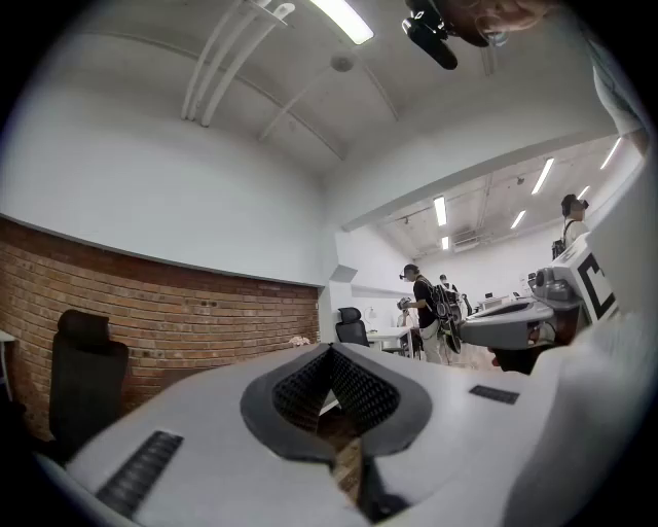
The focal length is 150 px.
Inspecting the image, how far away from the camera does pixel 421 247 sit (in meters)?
5.310

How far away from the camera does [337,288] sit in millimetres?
1789

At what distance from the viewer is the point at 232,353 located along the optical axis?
93.5 centimetres

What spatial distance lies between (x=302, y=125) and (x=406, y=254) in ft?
16.972

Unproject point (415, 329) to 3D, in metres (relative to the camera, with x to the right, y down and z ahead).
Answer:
(1.533, 1.191, 2.455)

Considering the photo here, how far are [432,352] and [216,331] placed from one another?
2284mm

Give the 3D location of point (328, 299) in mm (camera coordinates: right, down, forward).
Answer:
(-22, 387, 1667)

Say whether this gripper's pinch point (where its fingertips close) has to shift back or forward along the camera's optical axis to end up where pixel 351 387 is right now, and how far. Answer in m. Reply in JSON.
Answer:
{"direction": "back", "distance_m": 0.035}

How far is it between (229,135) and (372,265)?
111.02 inches

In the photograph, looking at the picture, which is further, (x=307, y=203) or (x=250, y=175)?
(x=307, y=203)

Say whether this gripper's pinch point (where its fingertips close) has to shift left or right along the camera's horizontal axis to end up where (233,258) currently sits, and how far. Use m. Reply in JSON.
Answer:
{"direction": "left", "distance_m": 0.726}

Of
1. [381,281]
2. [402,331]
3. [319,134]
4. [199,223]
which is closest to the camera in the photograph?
[199,223]

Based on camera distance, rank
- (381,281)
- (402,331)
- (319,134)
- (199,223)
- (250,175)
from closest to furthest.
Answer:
(199,223)
(250,175)
(319,134)
(402,331)
(381,281)

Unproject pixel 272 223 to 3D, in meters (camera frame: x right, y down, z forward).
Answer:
(-0.550, -0.382, 1.404)

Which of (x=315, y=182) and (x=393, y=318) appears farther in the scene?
(x=393, y=318)

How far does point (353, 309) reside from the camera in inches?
66.06

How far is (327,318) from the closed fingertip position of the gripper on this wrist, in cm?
160.3

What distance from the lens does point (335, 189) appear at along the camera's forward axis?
6.846ft

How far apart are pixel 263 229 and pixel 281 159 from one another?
1.129 metres

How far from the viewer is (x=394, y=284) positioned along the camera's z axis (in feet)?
11.205

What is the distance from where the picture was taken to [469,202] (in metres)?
3.001

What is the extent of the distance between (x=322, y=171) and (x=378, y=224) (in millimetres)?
2094

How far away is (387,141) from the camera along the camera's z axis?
164.8 cm

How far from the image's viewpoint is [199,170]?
92.8cm

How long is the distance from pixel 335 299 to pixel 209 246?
4.274 feet

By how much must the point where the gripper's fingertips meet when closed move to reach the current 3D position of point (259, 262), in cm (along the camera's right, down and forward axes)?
(-58.8, -6.0, 109.0)

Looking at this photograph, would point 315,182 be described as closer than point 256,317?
No
